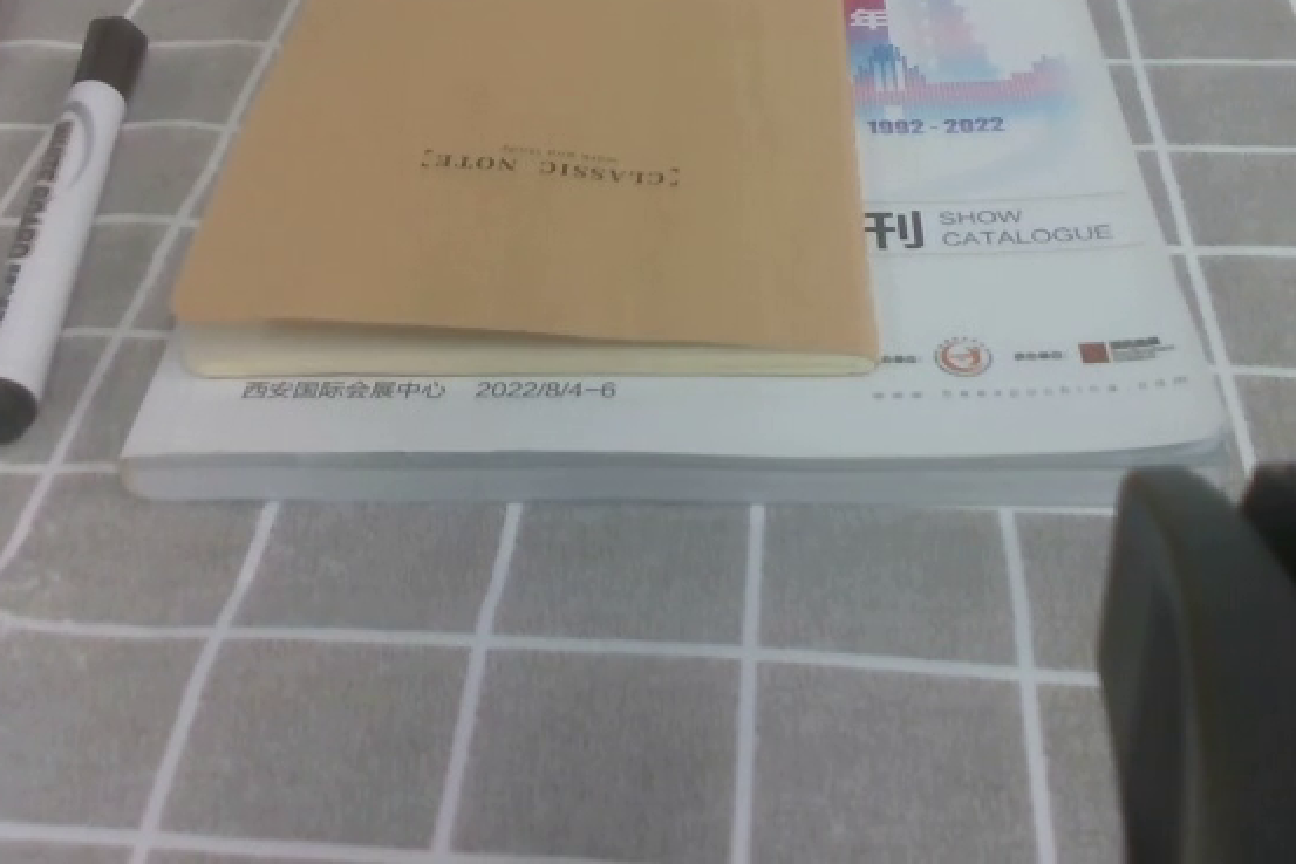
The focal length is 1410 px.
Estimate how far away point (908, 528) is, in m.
0.275
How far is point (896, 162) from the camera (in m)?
0.343
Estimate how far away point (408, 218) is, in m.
0.307
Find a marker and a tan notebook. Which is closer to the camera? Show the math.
Marker: at (1, 389), depth: about 29.6 cm
Tan notebook: at (547, 139), depth: about 33.1 cm
Comparison: 29.6 < 33.1
Closer to the camera: marker
